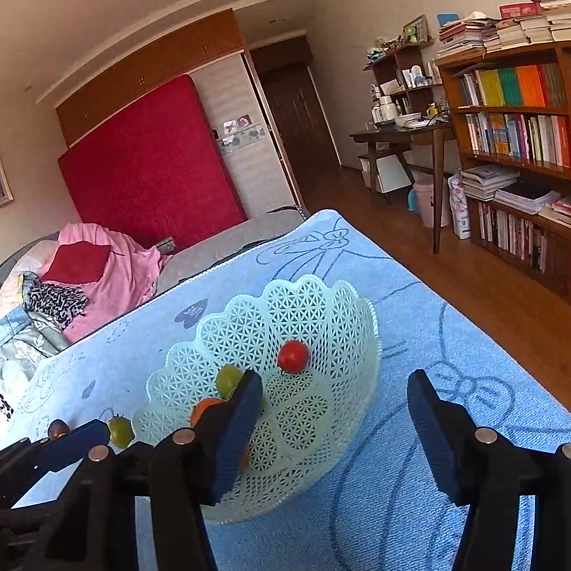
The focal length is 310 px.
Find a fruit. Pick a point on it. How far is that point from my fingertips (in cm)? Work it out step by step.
Where the fingertips would meet: at (334, 384), depth ≈ 12.9 cm
Fruit: at (292, 358), depth ≈ 25.1 cm
Ahead = object depth - fingertip depth = 25.1 - 12.9 = 12.2 cm
Right of the fingertips ≈ -3.4 cm
Down from the fingertips ≈ 1.2 cm
Distance = √(ahead² + right² + down²) = √(12.2² + (-3.4)² + 1.2²) = 12.7 cm
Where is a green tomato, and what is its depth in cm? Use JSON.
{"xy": [228, 376], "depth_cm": 25.3}
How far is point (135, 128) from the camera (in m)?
2.301
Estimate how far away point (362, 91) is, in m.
2.962
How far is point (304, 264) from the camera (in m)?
0.434
